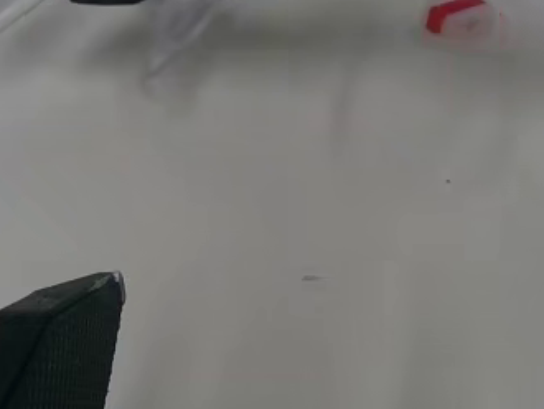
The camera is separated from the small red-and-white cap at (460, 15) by 14.2 in.
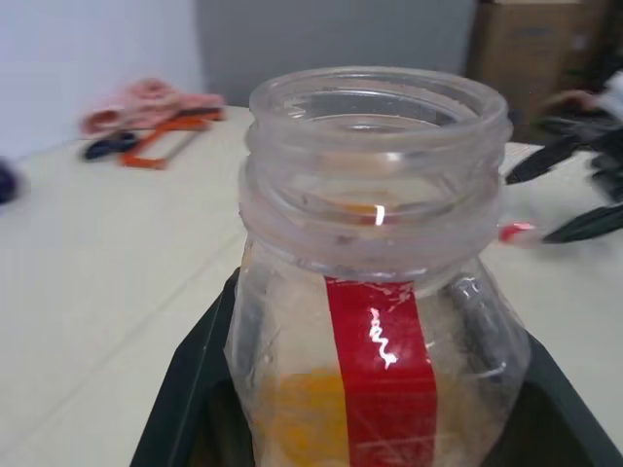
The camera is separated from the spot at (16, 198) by 16.8 in.
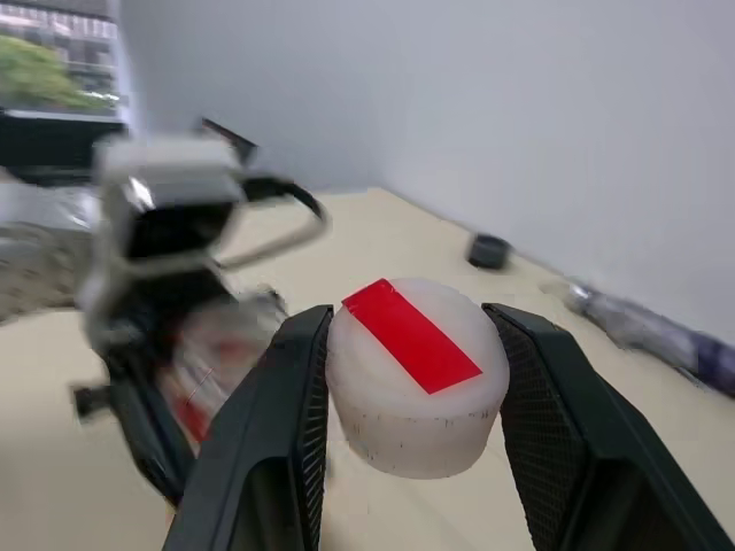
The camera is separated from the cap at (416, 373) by 3.1 in.
